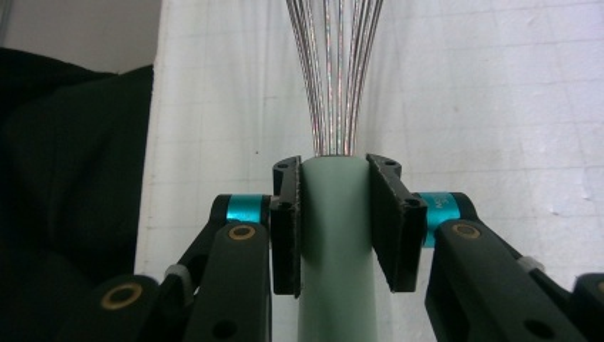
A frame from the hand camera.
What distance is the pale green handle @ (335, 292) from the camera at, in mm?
About 80mm.
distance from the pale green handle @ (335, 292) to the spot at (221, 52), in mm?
About 130mm.
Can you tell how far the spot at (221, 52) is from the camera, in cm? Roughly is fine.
About 16cm.
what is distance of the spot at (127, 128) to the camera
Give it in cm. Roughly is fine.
About 27cm.
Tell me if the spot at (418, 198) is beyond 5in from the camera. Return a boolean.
False
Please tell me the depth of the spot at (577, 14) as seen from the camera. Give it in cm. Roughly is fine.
About 14cm.
